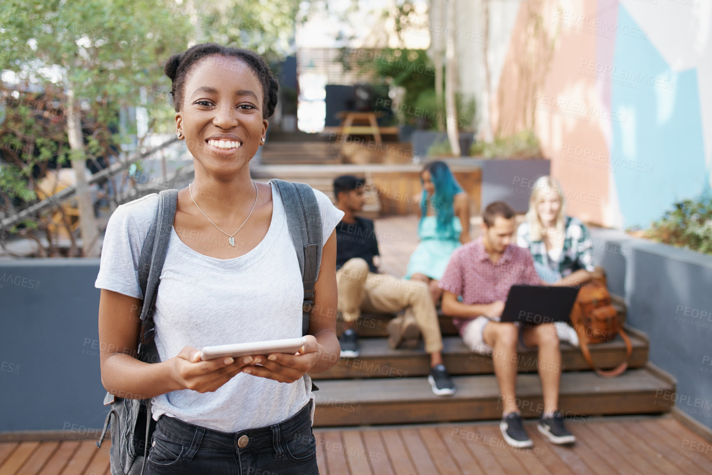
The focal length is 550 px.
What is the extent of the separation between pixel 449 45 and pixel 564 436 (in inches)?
267

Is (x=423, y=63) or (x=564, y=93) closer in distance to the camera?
(x=564, y=93)

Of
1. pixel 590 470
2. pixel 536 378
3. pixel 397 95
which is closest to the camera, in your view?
pixel 590 470

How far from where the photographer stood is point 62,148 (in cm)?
383

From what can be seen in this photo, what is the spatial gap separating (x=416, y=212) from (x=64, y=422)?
6445mm

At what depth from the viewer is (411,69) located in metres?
11.7

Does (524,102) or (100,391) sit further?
(524,102)

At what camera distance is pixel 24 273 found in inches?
116

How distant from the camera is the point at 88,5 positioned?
11.3ft

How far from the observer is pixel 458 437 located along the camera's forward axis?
10.5 ft

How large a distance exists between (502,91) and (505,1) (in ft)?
4.93

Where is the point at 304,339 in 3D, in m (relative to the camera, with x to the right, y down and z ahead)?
(-0.09, 0.18, 0.99)

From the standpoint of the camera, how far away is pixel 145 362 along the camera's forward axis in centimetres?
112

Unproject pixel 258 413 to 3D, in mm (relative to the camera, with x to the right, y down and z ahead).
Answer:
(-199, 357, 1121)

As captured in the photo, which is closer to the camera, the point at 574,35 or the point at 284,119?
the point at 574,35

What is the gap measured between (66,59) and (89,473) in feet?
8.63

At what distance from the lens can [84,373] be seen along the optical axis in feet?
9.98

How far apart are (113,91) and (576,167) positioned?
209 inches

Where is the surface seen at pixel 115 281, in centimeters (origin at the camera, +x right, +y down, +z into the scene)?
(-45, 8, 103)

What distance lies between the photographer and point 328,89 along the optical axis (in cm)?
1498

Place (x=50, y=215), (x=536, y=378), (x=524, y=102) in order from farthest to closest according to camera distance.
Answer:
(x=524, y=102), (x=50, y=215), (x=536, y=378)

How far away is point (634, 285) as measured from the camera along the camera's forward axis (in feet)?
12.7

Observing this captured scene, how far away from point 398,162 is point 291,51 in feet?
19.3
